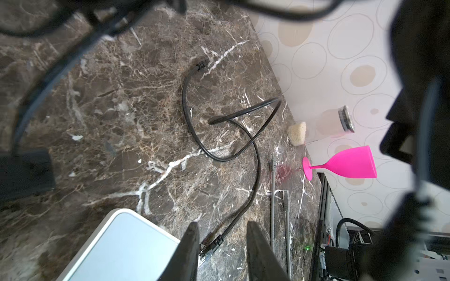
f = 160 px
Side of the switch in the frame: left.
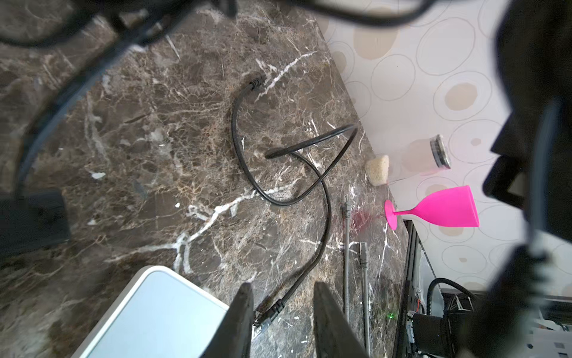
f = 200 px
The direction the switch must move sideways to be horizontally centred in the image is right.
